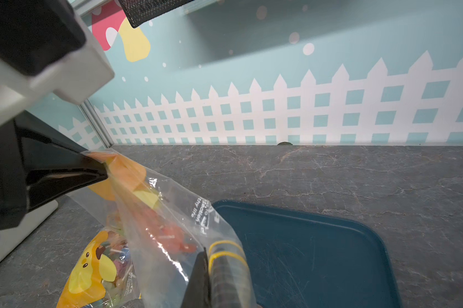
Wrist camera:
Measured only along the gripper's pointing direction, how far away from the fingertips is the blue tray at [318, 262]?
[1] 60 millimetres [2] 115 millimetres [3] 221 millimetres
[2]
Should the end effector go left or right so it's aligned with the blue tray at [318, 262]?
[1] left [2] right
[2]
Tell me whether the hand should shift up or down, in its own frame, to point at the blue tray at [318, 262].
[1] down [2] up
[1]
